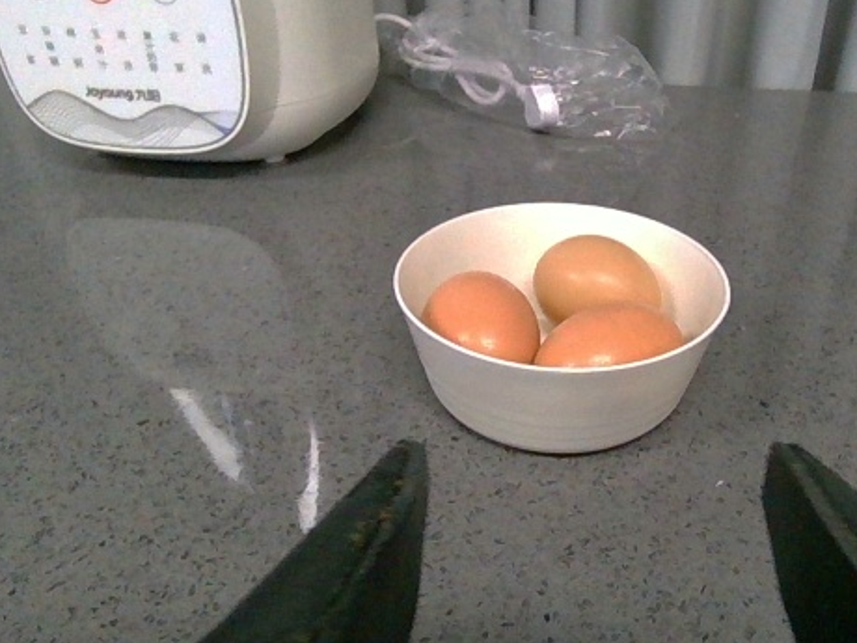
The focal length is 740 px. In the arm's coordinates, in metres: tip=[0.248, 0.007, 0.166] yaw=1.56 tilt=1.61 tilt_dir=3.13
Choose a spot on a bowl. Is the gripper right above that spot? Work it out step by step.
Bowl: pixel (524, 407)
Going straight down, the gripper lands: below the picture
Error right in the picture ≈ -0.010 m
Error up in the picture ≈ 0.111 m
Picture right, in the arm's axes = (cos(yaw), sin(yaw)) = (cos(1.56), sin(1.56)) = (0.011, 1.000)
Picture up, in the arm's axes = (-sin(yaw), cos(yaw)) = (-1.000, 0.011)
Move = error right × picture right + error up × picture up = -0.010 × (0.011, 1.000) + 0.111 × (-1.000, 0.011) = (-0.111, -0.009) m
Target = tip + move = (0.248, 0.007) + (-0.111, -0.009) = (0.137, -0.002) m
Distance to move = √((-0.111)² + (-0.009)²) = 0.111 m
Lined up (within 0.02 m)? 0.111 ≥ 0.02, so no
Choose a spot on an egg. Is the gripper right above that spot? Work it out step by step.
Egg: pixel (477, 310)
Going straight down, the gripper lands: below the picture
Error right in the picture ≈ -0.026 m
Error up in the picture ≈ 0.147 m
Picture right, in the arm's axes = (cos(yaw), sin(yaw)) = (cos(1.56), sin(1.56)) = (0.011, 1.000)
Picture up, in the arm's axes = (-sin(yaw), cos(yaw)) = (-1.000, 0.011)
Move = error right × picture right + error up × picture up = -0.026 × (0.011, 1.000) + 0.147 × (-1.000, 0.011) = (-0.147, -0.024) m
Target = tip + move = (0.248, 0.007) + (-0.147, -0.024) = (0.101, -0.017) m
Distance to move = √((-0.147)² + (-0.024)²) = 0.149 m
Lined up (within 0.02 m)? 0.149 ≥ 0.02, so no
